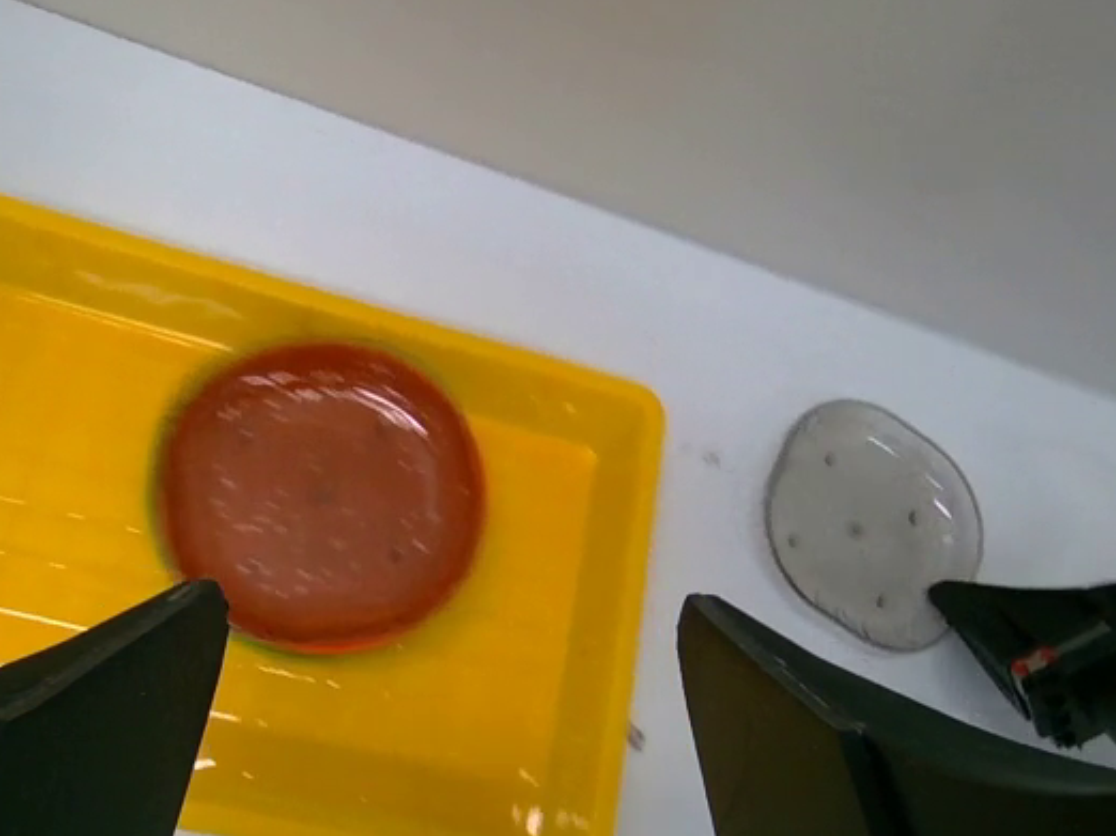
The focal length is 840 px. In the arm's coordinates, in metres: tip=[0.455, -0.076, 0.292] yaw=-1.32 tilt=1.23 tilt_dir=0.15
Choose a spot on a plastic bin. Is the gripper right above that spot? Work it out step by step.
Plastic bin: pixel (503, 719)
Going straight down, the gripper lands at: (316, 726)
Gap right in the image ≈ 0.091 m
Gap up in the image ≈ 0.007 m
Image right, in the arm's axes = (cos(yaw), sin(yaw)) = (cos(-1.32), sin(-1.32)) = (0.248, -0.969)
Image up, in the arm's axes = (-sin(yaw), cos(yaw)) = (0.969, 0.248)
Move = gap right × image right + gap up × image up = 0.091 × (0.248, -0.969) + 0.007 × (0.969, 0.248) = (0.029, -0.086) m
Target = tip + move = (0.455, -0.076) + (0.029, -0.086) = (0.484, -0.162) m
Distance to move = √(0.029² + (-0.086)²) = 0.091 m
Lined up (within 0.02 m)? 0.091 ≥ 0.02, so no
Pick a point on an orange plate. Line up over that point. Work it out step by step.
Orange plate: pixel (321, 494)
Going straight down, the gripper lands at: (316, 726)
Gap right in the image ≈ -0.008 m
Gap up in the image ≈ 0.101 m
Image right, in the arm's axes = (cos(yaw), sin(yaw)) = (cos(-1.32), sin(-1.32)) = (0.248, -0.969)
Image up, in the arm's axes = (-sin(yaw), cos(yaw)) = (0.969, 0.248)
Move = gap right × image right + gap up × image up = -0.008 × (0.248, -0.969) + 0.101 × (0.969, 0.248) = (0.096, 0.033) m
Target = tip + move = (0.455, -0.076) + (0.096, 0.033) = (0.551, -0.043) m
Distance to move = √(0.096² + 0.033²) = 0.102 m
Lined up already (within 0.02 m)? 0.102 ≥ 0.02, so no
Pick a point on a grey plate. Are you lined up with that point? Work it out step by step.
Grey plate: pixel (866, 516)
Going straight down, the gripper lands at: (316, 726)
Gap right in the image ≈ 0.322 m
Gap up in the image ≈ 0.133 m
Image right, in the arm's axes = (cos(yaw), sin(yaw)) = (cos(-1.32), sin(-1.32)) = (0.248, -0.969)
Image up, in the arm's axes = (-sin(yaw), cos(yaw)) = (0.969, 0.248)
Move = gap right × image right + gap up × image up = 0.322 × (0.248, -0.969) + 0.133 × (0.969, 0.248) = (0.209, -0.279) m
Target = tip + move = (0.455, -0.076) + (0.209, -0.279) = (0.664, -0.355) m
Distance to move = √(0.209² + (-0.279)²) = 0.349 m
Lined up (within 0.02 m)? 0.349 ≥ 0.02, so no
